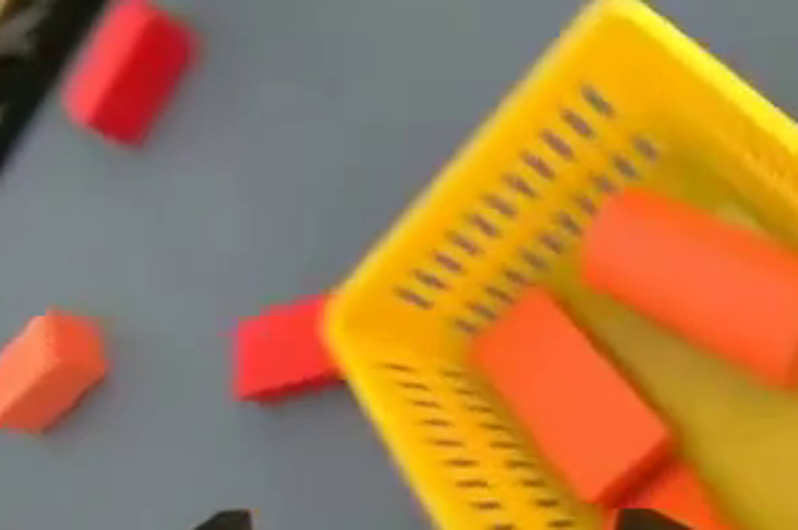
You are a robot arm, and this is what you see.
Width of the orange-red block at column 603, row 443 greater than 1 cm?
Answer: yes
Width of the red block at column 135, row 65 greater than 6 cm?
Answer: no
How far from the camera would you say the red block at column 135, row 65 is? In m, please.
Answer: 0.394 m
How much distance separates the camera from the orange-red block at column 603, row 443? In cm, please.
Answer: 22.4 cm
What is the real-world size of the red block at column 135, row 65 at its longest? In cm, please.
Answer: 6.1 cm
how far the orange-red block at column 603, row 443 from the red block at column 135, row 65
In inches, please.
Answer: 11.3 in
